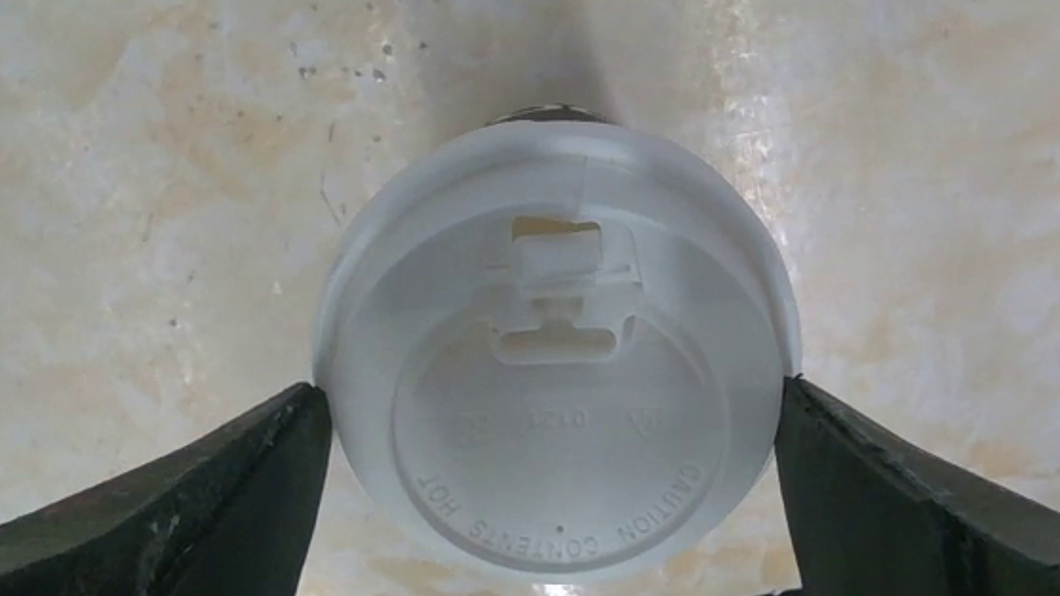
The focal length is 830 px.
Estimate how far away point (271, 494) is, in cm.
11.7
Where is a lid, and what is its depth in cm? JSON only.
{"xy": [558, 353], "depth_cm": 13.6}
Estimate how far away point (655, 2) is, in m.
0.230
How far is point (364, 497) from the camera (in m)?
0.288
